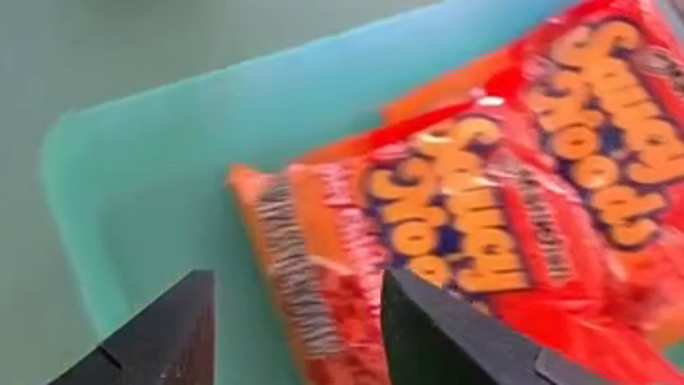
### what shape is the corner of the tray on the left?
it's a rounded corner.

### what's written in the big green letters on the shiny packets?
the big letters on the packets are yellow-orange, not green.

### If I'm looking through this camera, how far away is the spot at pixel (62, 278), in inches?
Around 9.4 in

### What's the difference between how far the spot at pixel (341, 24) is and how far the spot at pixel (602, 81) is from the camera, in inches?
Around 2.5 in

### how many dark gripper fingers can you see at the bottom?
there are two gripper fingers.

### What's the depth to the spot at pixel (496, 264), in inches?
Around 9.1 in

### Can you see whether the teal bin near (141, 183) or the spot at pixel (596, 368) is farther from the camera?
The teal bin near (141, 183)

